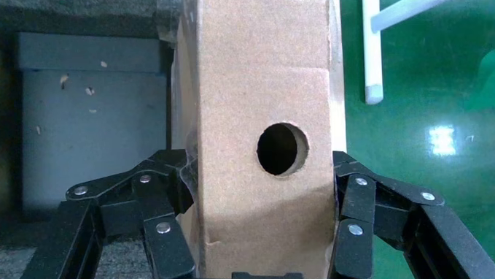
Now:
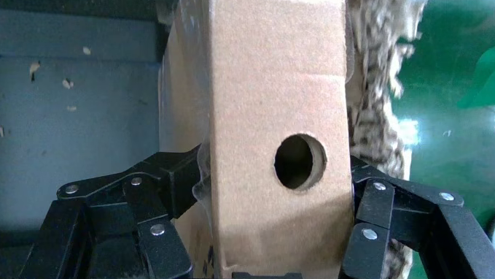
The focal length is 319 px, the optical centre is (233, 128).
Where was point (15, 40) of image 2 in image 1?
[49, 57]
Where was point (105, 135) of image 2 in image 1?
[119, 132]
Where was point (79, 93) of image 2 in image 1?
[99, 99]
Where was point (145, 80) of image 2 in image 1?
[152, 87]
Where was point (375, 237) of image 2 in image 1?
on the gripper
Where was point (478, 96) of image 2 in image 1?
[481, 98]
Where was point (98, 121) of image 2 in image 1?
[113, 121]
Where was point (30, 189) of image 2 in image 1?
[60, 176]
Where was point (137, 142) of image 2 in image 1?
[145, 138]
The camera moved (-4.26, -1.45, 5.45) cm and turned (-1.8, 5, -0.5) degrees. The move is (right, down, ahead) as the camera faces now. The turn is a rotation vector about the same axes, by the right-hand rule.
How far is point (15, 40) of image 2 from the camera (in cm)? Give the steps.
Same point in image 1: (49, 57)
Lens distortion: small
Without the rotation = (49, 57) rotated by (1.8, -5, 0.5) degrees = (9, 40)
Disparity in x = 9 - 15 = -6 px, too small to triangulate
Estimated depth ≈ 27.8 cm
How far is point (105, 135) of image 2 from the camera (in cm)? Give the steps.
Same point in image 1: (119, 132)
Lens distortion: small
Without the rotation = (119, 132) rotated by (1.8, -5, 0.5) degrees = (87, 121)
Disparity in x = 87 - 105 = -18 px
Pixels from centre = 87 - 233 = -146 px
Depth = (focal length · move right - pixels from centre · move ahead) / disparity = (319 · (-4.26) - (-146) · 5.45) / (-18) = (-1358.94 - (-795.7)) / (-18) = -563.24 / (-18) = 31.3 cm
